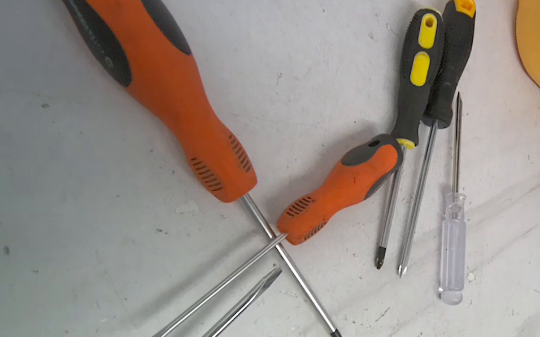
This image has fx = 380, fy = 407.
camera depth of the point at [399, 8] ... 25.0 cm
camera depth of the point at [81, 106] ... 17.6 cm
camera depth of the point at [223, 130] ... 17.7 cm
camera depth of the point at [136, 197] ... 18.0 cm
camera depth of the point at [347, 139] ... 22.4 cm
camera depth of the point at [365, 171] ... 20.0 cm
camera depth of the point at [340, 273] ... 21.4 cm
